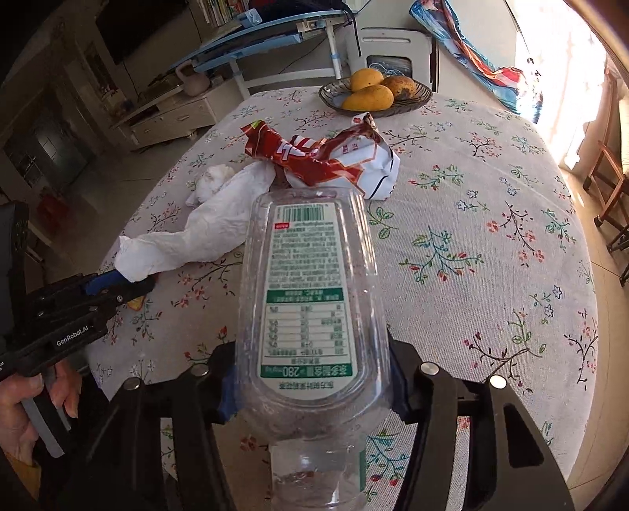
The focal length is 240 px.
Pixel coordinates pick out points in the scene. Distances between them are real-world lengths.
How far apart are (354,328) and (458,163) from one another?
0.626 feet

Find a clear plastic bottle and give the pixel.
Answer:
(307,275)

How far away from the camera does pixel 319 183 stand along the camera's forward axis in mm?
154

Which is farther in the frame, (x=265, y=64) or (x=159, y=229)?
(x=265, y=64)

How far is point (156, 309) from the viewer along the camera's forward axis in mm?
167

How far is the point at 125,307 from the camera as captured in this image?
0.175 m

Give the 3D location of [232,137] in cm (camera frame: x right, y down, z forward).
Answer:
(-11.4, -17.5, 28.8)

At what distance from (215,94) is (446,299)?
4.896 ft

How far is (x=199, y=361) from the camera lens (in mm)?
139

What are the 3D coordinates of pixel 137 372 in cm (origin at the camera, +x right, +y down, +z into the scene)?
(-14.0, 8.5, 13.8)

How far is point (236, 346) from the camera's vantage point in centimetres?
8.7

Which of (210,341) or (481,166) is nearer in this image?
(210,341)

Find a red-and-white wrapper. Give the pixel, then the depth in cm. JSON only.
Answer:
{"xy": [326, 157], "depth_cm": 15.5}

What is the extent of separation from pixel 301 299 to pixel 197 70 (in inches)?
50.63

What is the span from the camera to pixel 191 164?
0.905ft

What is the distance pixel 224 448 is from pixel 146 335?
0.359 feet

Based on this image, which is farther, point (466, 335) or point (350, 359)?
point (466, 335)

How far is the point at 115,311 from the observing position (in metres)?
0.133

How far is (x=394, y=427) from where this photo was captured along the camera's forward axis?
96mm
